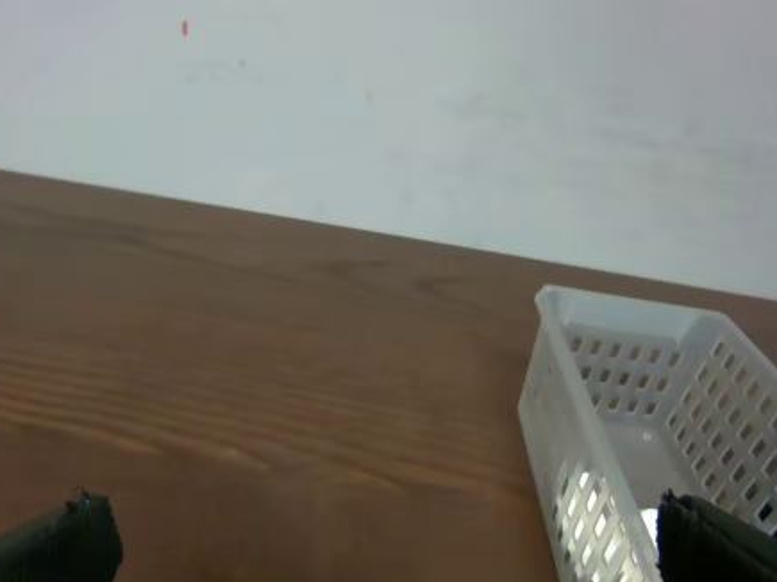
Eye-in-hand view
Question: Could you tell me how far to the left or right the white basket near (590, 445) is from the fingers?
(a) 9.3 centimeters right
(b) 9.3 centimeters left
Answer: (a)

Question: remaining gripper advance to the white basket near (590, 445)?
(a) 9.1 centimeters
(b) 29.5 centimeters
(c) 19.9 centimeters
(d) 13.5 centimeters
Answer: (d)

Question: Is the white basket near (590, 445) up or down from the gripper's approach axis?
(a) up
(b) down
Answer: (b)

